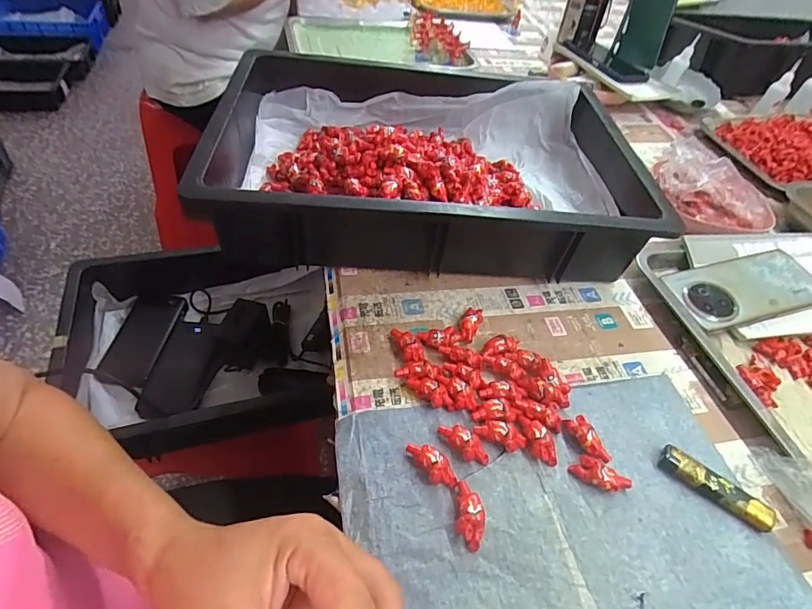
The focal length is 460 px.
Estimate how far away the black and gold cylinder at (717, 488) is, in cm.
34.8
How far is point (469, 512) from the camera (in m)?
0.307
